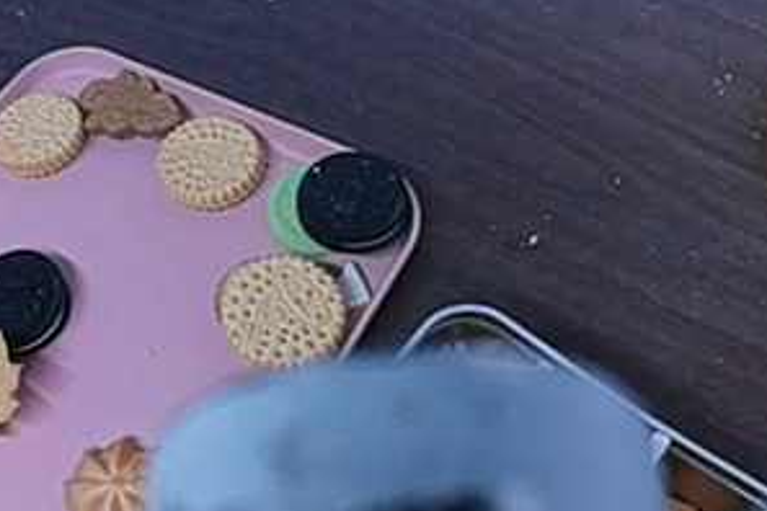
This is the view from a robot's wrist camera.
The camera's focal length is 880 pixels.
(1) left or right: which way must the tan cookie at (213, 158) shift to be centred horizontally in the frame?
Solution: right
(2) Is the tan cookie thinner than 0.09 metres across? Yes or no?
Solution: yes
